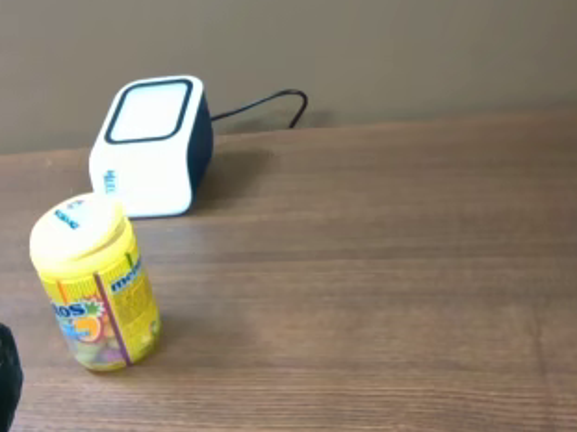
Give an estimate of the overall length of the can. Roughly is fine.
roughly 4 in
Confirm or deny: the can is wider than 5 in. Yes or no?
no
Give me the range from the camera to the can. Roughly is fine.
roughly 13 in
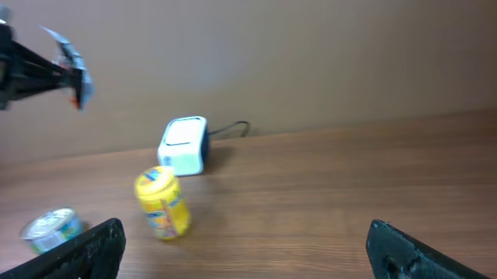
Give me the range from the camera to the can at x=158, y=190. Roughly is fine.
roughly 13 in
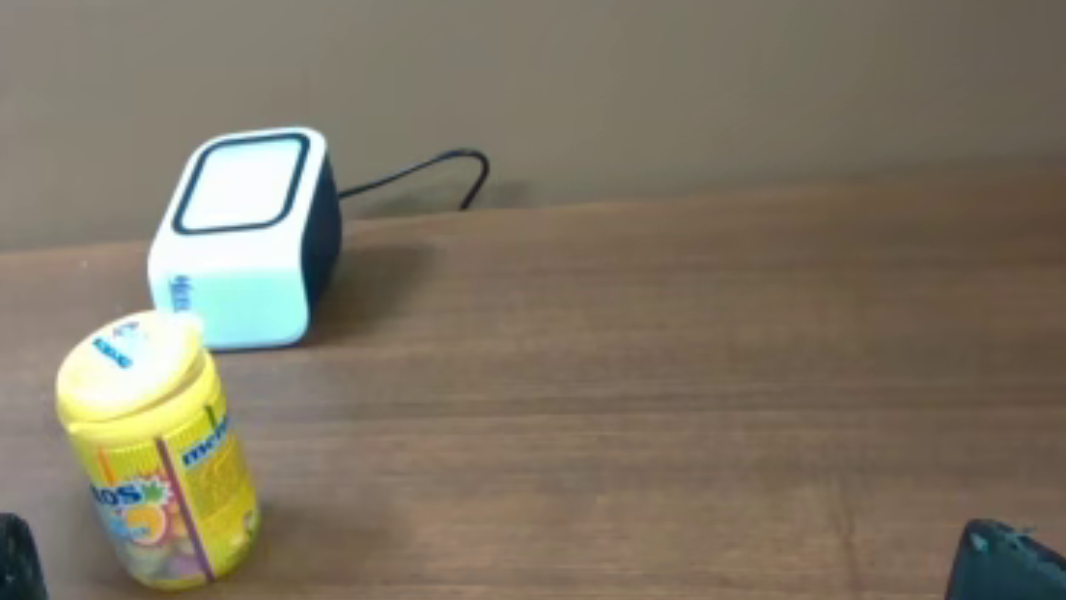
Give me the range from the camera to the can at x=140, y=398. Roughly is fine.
roughly 13 in
